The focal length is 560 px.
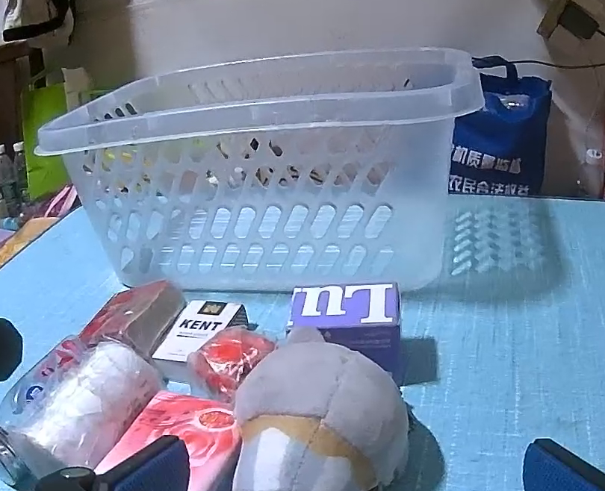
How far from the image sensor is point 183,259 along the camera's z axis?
367 mm

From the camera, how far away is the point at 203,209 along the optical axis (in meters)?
0.339

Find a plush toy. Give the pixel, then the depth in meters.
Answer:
(320, 439), 0.183 meters

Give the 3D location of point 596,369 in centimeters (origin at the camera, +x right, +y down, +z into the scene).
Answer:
(15.2, 6.2, 25.4)

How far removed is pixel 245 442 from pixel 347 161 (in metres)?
0.163

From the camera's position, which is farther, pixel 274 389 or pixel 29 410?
pixel 29 410

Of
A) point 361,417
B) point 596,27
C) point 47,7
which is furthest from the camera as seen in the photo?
point 47,7

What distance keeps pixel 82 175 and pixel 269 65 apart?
0.191 m

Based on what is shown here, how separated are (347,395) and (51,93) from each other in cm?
119.8

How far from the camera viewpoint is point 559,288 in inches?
12.77

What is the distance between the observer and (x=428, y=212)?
31.3 cm

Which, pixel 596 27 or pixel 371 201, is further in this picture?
pixel 596 27

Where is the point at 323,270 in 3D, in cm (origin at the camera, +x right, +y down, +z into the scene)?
(1.3, 1.5, 34.2)

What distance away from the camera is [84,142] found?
319mm

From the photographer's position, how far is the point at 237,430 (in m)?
0.220

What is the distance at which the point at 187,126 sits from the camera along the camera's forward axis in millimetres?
298

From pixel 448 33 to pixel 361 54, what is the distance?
65.7 centimetres

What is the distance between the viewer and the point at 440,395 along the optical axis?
0.257 metres
